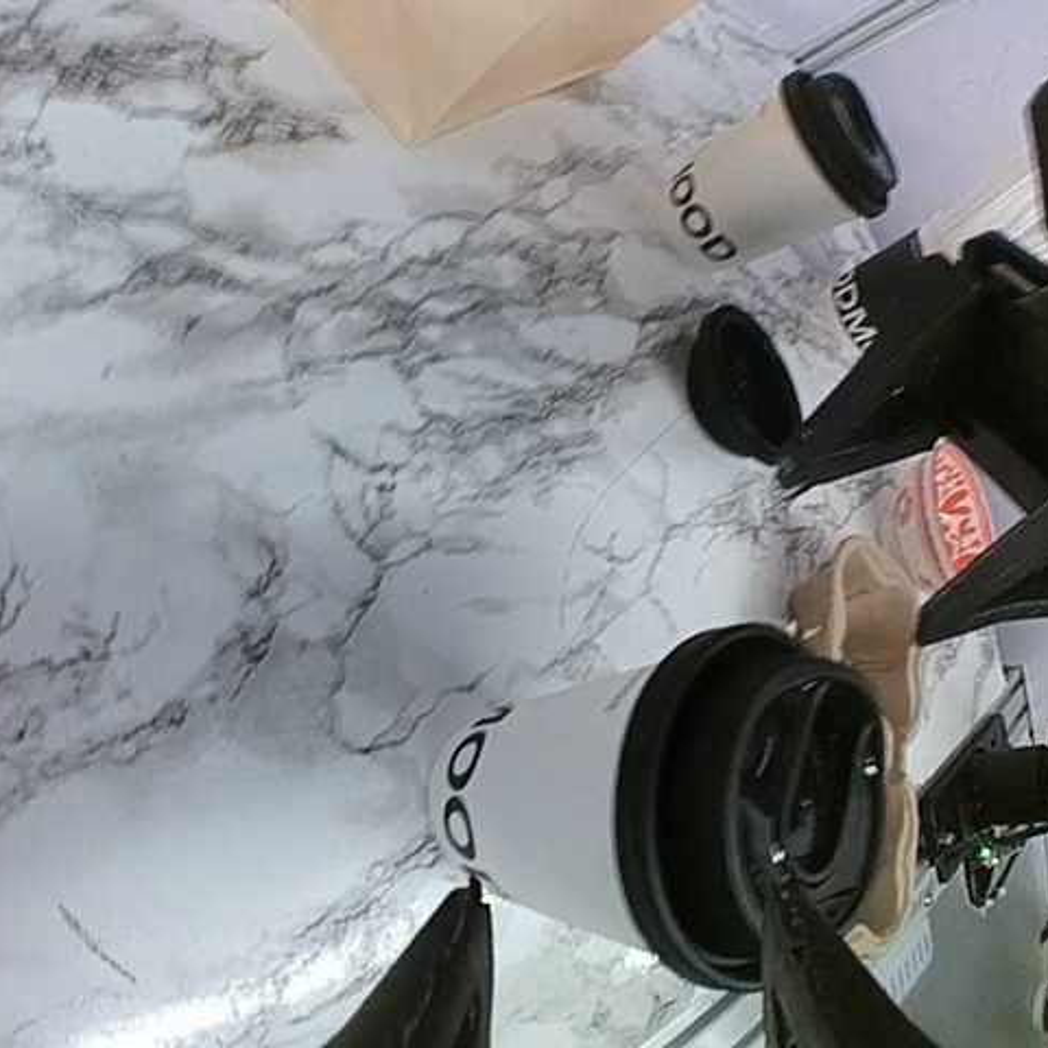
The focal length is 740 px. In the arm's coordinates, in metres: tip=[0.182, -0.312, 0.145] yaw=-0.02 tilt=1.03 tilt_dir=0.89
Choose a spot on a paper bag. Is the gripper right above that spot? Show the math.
Paper bag: pixel (435, 64)
Where the gripper would land: (289, 835)
Offset right in the image ~ -0.003 m
Offset up in the image ~ 0.275 m
Image right, in the arm's axes = (cos(yaw), sin(yaw)) = (cos(-0.02), sin(-0.02)) = (1.000, -0.020)
Image up, in the arm's axes = (-sin(yaw), cos(yaw)) = (0.020, 1.000)
Move = offset right * image right + offset up * image up = -0.003 * (1.000, -0.020) + 0.275 * (0.020, 1.000) = (0.003, 0.275) m
Goal = tip + move = (0.182, -0.312) + (0.003, 0.275) = (0.185, -0.037) m
Length of the move = sqrt(0.003**2 + 0.275**2) = 0.275 m
Lined up (within 0.02 m)? 0.275 >= 0.02, so no
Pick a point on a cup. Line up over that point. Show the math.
Cup: pixel (804, 169)
Where the gripper would land: (289, 835)
Offset right in the image ~ 0.166 m
Offset up in the image ~ 0.289 m
Image right, in the arm's axes = (cos(yaw), sin(yaw)) = (cos(-0.02), sin(-0.02)) = (1.000, -0.020)
Image up, in the arm's axes = (-sin(yaw), cos(yaw)) = (0.020, 1.000)
Move = offset right * image right + offset up * image up = 0.166 * (1.000, -0.020) + 0.289 * (0.020, 1.000) = (0.172, 0.286) m
Goal = tip + move = (0.182, -0.312) + (0.172, 0.286) = (0.354, -0.026) m
Length of the move = sqrt(0.172**2 + 0.286**2) = 0.334 m
Already lined up (within 0.02 m)? 0.334 >= 0.02, so no
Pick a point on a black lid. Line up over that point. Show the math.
Black lid: pixel (828, 108)
Where the gripper would land: (289, 835)
Offset right in the image ~ 0.161 m
Offset up in the image ~ 0.315 m
Image right, in the arm's axes = (cos(yaw), sin(yaw)) = (cos(-0.02), sin(-0.02)) = (1.000, -0.020)
Image up, in the arm's axes = (-sin(yaw), cos(yaw)) = (0.020, 1.000)
Move = offset right * image right + offset up * image up = 0.161 * (1.000, -0.020) + 0.315 * (0.020, 1.000) = (0.167, 0.312) m
Goal = tip + move = (0.182, -0.312) + (0.167, 0.312) = (0.349, 0.000) m
Length of the move = sqrt(0.167**2 + 0.312**2) = 0.354 m
Already lined up (within 0.02 m)? 0.354 >= 0.02, so no
